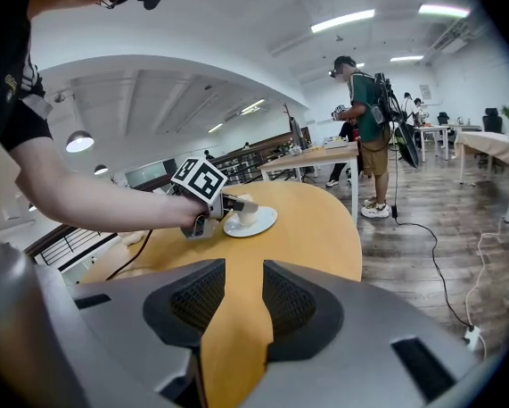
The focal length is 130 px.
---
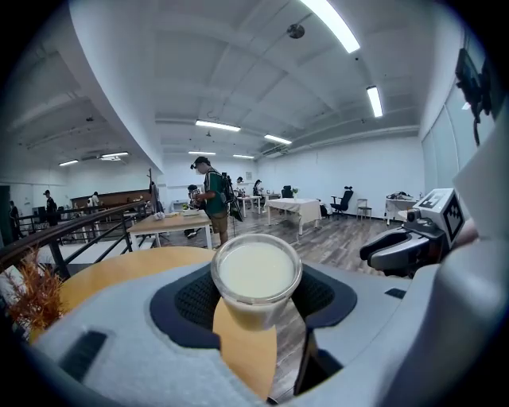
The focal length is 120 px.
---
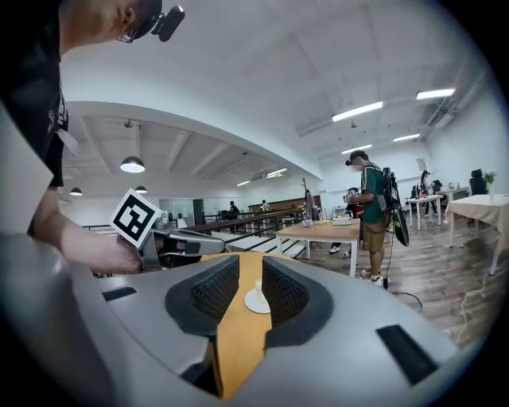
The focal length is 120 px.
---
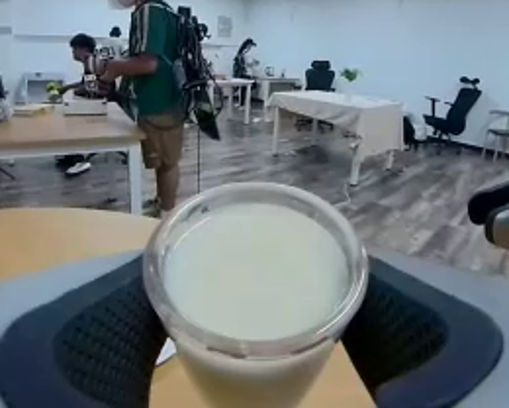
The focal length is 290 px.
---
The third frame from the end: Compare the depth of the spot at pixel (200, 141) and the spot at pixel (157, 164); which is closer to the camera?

spot at pixel (157, 164)

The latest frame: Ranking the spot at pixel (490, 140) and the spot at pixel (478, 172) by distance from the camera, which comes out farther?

spot at pixel (490, 140)

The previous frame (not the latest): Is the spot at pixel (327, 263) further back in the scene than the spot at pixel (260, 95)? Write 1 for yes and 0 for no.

0

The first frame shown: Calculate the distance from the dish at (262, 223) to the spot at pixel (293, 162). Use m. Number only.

1.05

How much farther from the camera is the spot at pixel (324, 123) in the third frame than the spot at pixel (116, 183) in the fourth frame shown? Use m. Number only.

0.60

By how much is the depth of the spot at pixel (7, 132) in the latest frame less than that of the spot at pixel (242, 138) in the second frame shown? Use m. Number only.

4.16

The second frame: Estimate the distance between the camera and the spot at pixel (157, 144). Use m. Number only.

3.52

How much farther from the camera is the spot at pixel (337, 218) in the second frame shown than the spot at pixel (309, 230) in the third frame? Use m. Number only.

2.30

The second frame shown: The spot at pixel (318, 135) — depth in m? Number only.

4.15

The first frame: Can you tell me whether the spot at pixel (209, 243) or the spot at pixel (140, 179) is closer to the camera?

spot at pixel (209, 243)

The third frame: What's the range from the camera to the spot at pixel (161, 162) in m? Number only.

4.79

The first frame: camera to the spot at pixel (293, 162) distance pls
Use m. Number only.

1.23

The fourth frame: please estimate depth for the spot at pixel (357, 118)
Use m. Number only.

2.48

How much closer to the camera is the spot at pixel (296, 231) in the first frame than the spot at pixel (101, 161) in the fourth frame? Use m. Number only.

2.66

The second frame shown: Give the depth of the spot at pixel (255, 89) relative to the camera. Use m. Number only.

2.50

